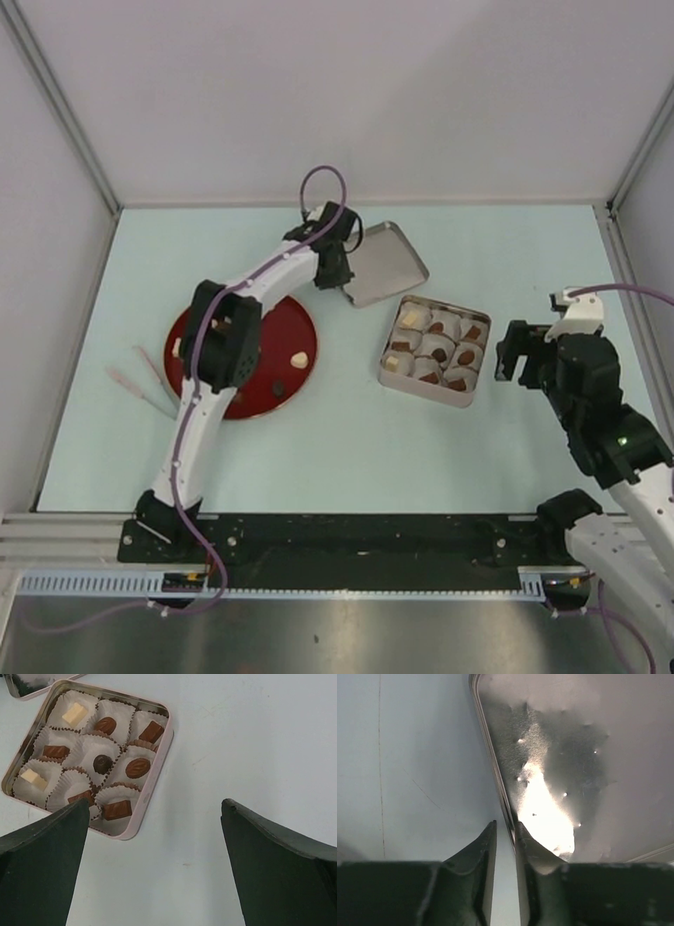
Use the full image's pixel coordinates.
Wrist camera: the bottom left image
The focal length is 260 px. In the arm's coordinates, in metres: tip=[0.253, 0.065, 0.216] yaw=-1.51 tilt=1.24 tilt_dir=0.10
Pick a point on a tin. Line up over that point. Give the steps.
Tin: at (155, 773)
Spot straight below the gripper: (175, 839)
Offset right in the picture ≈ -0.022 m
Offset up in the picture ≈ 0.082 m
Picture right, in the arm's axes = (cos(yaw), sin(yaw)) = (cos(-1.51), sin(-1.51)) = (0.061, -0.998)
Picture up, in the arm's axes = (-sin(yaw), cos(yaw)) = (0.998, 0.061)
Move = offset right · picture right + offset up · picture up = -0.022 · (0.061, -0.998) + 0.082 · (0.998, 0.061) = (0.080, 0.027) m
New position = tip + move = (0.253, 0.065) + (0.080, 0.027) = (0.333, 0.092) m
Distance to move = √(0.080² + 0.027²) = 0.084 m
Lined up already (within 0.02 m)? 0.084 ≥ 0.02, so no
